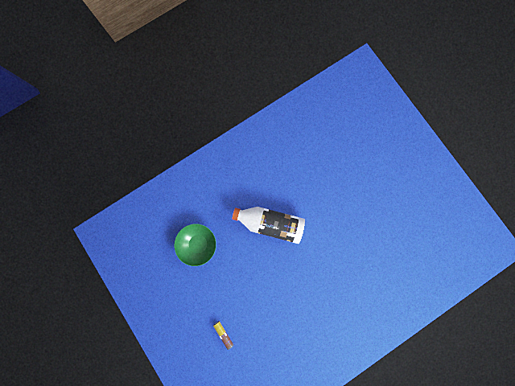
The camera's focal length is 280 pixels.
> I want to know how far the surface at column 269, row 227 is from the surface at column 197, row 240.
7.5 in
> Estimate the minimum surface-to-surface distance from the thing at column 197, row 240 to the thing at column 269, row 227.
2.2 in
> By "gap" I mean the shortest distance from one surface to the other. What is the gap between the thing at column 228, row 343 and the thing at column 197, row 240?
5.6 in
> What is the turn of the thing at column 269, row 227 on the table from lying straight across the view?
15 deg
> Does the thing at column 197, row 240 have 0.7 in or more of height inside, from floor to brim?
yes
